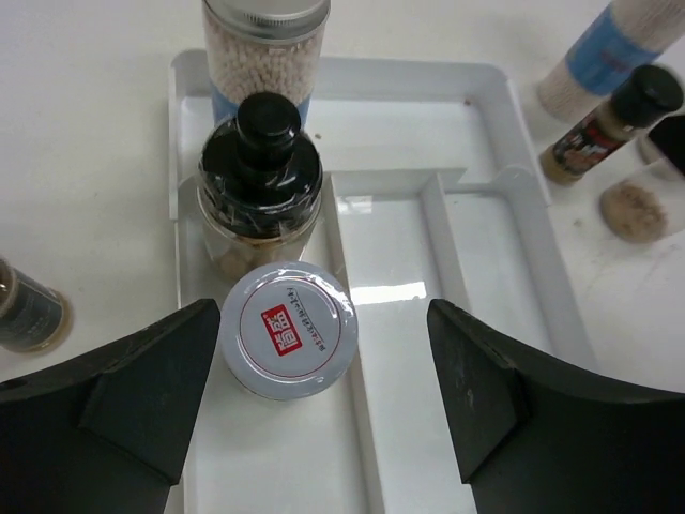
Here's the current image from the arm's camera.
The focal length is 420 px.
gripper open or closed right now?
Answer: open
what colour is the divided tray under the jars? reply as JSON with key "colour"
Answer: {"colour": "white"}
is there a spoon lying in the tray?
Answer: no, no spoon there
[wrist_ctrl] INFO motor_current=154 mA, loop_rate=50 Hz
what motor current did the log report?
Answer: 154 mA
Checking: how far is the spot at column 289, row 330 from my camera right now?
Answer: approximately 7 inches
